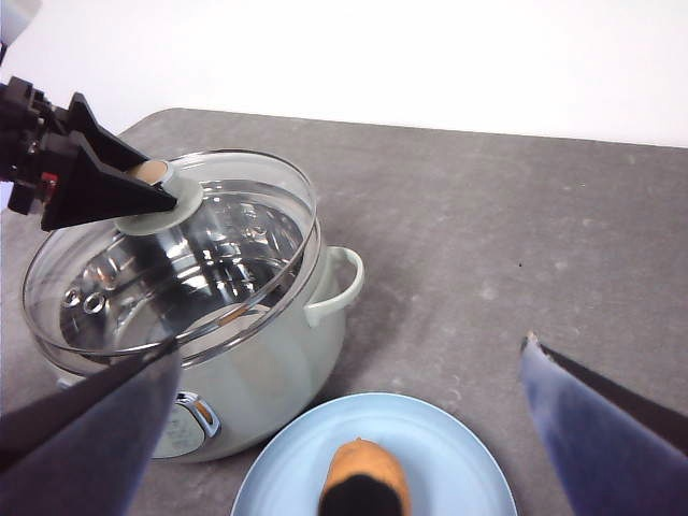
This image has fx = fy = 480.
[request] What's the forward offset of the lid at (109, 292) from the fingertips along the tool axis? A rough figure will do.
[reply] 12 inches.
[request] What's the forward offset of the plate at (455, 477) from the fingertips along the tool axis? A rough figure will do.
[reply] 7 inches.
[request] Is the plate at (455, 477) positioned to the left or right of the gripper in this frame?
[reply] Right.
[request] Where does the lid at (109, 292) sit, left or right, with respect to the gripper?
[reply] Left.
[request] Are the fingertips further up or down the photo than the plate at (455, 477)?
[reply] Up.
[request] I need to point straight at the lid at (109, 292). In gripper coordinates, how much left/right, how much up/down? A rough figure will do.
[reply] 9 inches left; 5 inches down.
